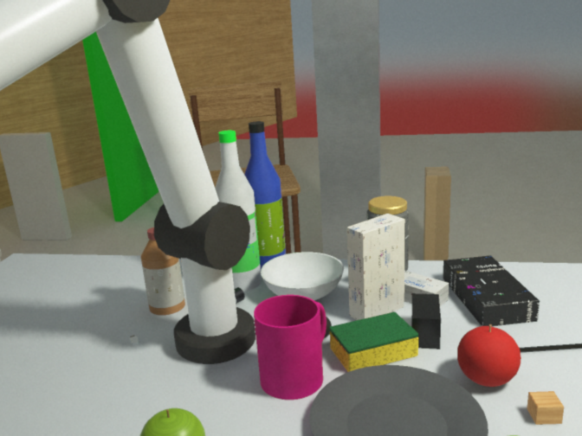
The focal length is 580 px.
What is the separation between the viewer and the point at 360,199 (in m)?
2.49

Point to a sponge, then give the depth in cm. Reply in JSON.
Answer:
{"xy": [373, 341], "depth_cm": 84.6}

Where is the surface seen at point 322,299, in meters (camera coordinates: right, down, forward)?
(0.057, 0.149, 1.054)

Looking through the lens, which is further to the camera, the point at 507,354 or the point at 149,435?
the point at 507,354

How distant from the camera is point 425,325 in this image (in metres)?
0.88

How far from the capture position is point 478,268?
41.23 inches

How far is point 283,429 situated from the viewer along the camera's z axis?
2.423 ft

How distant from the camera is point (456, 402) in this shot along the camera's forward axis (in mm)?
750

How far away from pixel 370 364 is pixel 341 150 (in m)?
1.66

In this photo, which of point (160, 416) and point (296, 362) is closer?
point (160, 416)

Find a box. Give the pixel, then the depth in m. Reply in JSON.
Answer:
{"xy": [376, 266], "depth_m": 0.944}

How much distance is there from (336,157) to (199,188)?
168.6 centimetres

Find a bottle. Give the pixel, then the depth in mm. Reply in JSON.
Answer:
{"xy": [162, 279], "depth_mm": 1011}

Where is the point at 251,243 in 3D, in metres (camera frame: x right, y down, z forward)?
(-0.074, 0.048, 1.082)

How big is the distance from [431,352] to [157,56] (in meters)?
0.58

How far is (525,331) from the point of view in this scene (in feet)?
3.01

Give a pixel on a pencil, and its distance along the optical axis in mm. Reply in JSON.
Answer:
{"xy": [557, 347], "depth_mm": 863}

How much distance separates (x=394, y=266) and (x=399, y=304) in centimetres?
7.7

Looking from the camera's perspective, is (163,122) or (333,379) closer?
(163,122)

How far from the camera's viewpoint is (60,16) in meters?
0.60

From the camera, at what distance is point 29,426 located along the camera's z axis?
77.1cm
